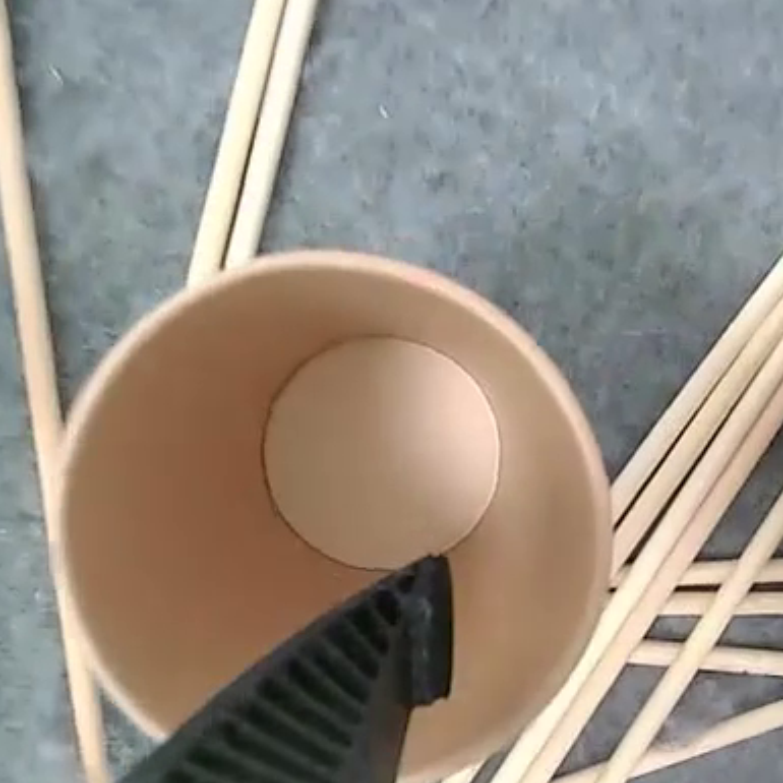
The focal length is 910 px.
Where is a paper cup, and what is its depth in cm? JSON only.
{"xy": [316, 422], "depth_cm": 20.5}
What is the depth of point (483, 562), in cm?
18.8
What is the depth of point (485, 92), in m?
0.205
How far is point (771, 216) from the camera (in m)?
0.213
